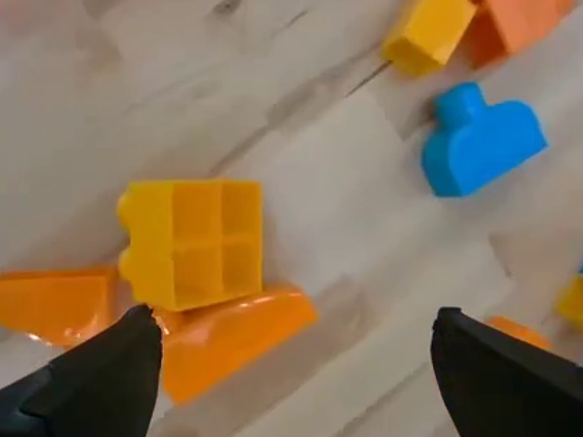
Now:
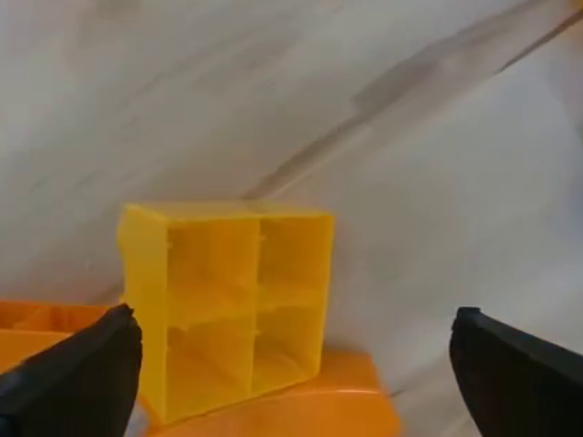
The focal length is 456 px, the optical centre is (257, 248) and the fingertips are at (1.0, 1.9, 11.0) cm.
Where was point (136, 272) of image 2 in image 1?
[141, 225]
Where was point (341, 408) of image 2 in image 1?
[278, 305]
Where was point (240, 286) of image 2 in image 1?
[211, 227]
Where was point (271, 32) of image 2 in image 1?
[210, 75]
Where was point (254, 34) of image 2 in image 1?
[199, 76]
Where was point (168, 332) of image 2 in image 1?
[172, 254]
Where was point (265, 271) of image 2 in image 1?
[225, 216]
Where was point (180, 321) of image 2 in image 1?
[179, 246]
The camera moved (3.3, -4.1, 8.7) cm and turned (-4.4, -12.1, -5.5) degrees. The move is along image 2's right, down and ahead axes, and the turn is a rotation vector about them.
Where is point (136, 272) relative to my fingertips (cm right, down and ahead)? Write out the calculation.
Match in image 1: (141, 225)
Lens distortion: small
Corrected for the turn = (141, 225) rotated by (4.4, 12.1, 5.5) degrees = (243, 185)
Disparity in x = 243 − 136 = 107 px
Pixels from centre = 243 − 257 = -14 px
Depth = (focal length × move right − pixels from centre × move ahead) ÷ disparity = (456 × 3.3 − (-14) × 8.7) ÷ 107 = (1504.8 − (-121.8)) ÷ 107 = 1626.6 ÷ 107 = 15.2 cm
Right of the camera = (x − centre x) × depth ÷ focal length = (136 − 257) × 15.2 ÷ 456 = -4.0 cm
Down from the camera = (y − centre y) × depth ÷ focal length = (272 − 248) × 15.2 ÷ 456 = 0.8 cm
Offset = (right, down, depth) − fingertips = (-4.0, 0.8, 15.2) − (1.0, 1.9, 11.0) = (-5.0, -1.1, 4.2) cm
Between the fingers? no
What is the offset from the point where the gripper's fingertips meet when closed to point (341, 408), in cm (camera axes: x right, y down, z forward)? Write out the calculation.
Match in image 1: (278, 305)
Lens distortion: small
Corrected for the turn = (278, 305) rotated by (4.4, 12.1, 5.5) degrees = (372, 277)
Disparity in y = 277 − 408 = -131 px
Pixels from centre = 277 − 248 = 29 px
Depth = (focal length × move down − pixels from centre × move ahead) ÷ disparity = (456 × (-4.1) − 29 × 8.7) ÷ (-131) = (-1869.6 − 252.3) ÷ (-131) = -2121.9 ÷ (-131) = 16.2 cm
Right of the camera = (x − centre x) × depth ÷ focal length = (341 − 257) × 16.2 ÷ 456 = 3.0 cm
Down from the camera = (y − centre y) × depth ÷ focal length = (408 − 248) × 16.2 ÷ 456 = 5.7 cm
Offset = (right, down, depth) − fingertips = (3.0, 5.7, 16.2) − (1.0, 1.9, 11.0) = (2.0, 3.8, 5.2) cm
Between the fingers? no
